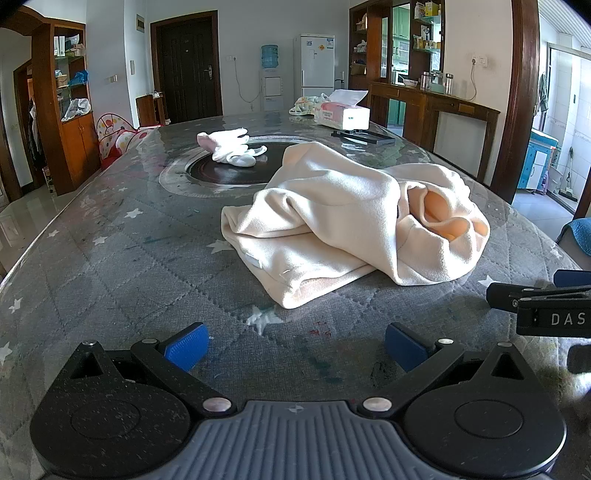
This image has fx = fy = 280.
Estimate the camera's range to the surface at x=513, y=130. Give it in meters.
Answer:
1.380 m
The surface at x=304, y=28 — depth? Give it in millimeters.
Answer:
3067 mm
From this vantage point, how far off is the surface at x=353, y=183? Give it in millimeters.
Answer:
205 mm
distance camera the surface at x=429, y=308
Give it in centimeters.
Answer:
17.0 cm
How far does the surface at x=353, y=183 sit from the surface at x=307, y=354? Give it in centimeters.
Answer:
13.2 cm
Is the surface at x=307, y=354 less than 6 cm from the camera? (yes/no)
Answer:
no
